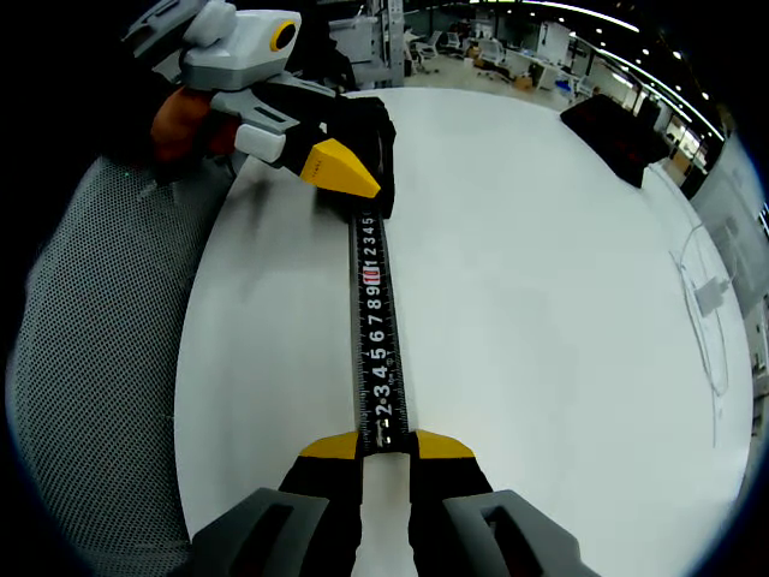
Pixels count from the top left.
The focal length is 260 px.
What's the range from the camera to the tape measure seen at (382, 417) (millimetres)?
109 millimetres.
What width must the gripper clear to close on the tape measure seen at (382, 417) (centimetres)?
2.2 centimetres.
